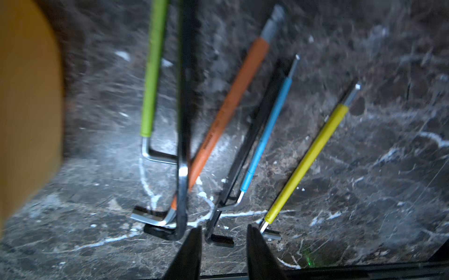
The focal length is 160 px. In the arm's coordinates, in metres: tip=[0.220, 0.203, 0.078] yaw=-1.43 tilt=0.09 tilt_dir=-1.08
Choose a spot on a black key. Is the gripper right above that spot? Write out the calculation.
Black key: pixel (252, 136)
Going straight down, the gripper lands at: (217, 167)
Error right in the image ≈ 0.031 m
Error up in the image ≈ 0.033 m
Image right, in the arm's axes = (cos(yaw), sin(yaw)) = (cos(-1.43), sin(-1.43)) = (0.140, -0.990)
Image up, in the arm's axes = (-sin(yaw), cos(yaw)) = (0.990, 0.140)
Move = error right * image right + error up * image up = 0.031 * (0.140, -0.990) + 0.033 * (0.990, 0.140) = (0.037, -0.026) m
Target = tip + move = (0.220, 0.203) + (0.037, -0.026) = (0.257, 0.177) m
Length of the move = sqrt(0.037^2 + (-0.026)^2) = 0.045 m
Lined up (within 0.02 m)? 0.045 >= 0.02, so no
